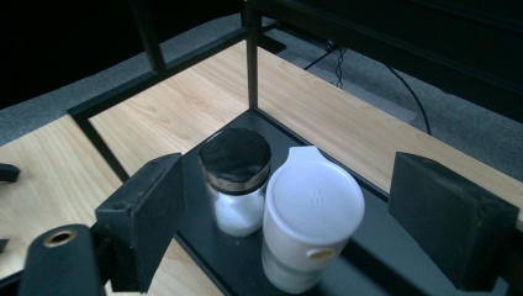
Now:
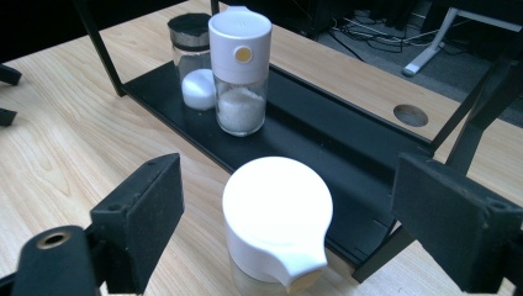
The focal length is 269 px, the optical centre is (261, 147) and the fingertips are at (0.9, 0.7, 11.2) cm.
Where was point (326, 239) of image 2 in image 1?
out of view
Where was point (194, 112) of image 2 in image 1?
[230, 239]
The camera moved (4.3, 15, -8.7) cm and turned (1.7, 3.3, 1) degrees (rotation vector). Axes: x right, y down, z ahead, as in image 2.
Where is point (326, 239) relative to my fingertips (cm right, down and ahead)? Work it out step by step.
Match in image 1: out of view, so can't triangulate
Estimated depth ≈ 24.5 cm
Right of the camera = (x − centre x) × depth ÷ focal length = (326 − 261) × 24.5 ÷ 269 = 5.9 cm
Down from the camera = (y − centre y) × depth ÷ focal length = (239 − 147) × 24.5 ÷ 269 = 8.4 cm
Offset = (right, down, depth) − fingertips = (5.9, 8.4, 24.5) − (0.9, 0.7, 11.2) = (5.0, 7.7, 13.3) cm
Between the fingers? no
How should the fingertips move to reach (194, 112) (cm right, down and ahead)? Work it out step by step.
Match in image 1: (230, 239)
Lens distortion: small
With the camera's turn undone = (230, 239) rotated by (-1.7, -3.3, -1) degrees = (215, 249)
Parallax in y = 249 − 112 = 137 px
Pixels from centre = 249 − 147 = 102 px
Depth = (focal length × move down − pixels from centre × move ahead) ÷ parallax = (269 × 15 − 102 × (-8.7)) ÷ 137 = (4035 − (-887.4)) ÷ 137 = 4922.4 ÷ 137 = 35.9 cm
Right of the camera = (x − centre x) × depth ÷ focal length = (194 − 261) × 35.9 ÷ 269 = -8.9 cm
Down from the camera = (y − centre y) × depth ÷ focal length = (112 − 147) × 35.9 ÷ 269 = -4.7 cm
Offset = (right, down, depth) − fingertips = (-8.9, -4.7, 35.9) − (0.9, 0.7, 11.2) = (-9.8, -5.4, 24.7) cm
Between the fingers? no
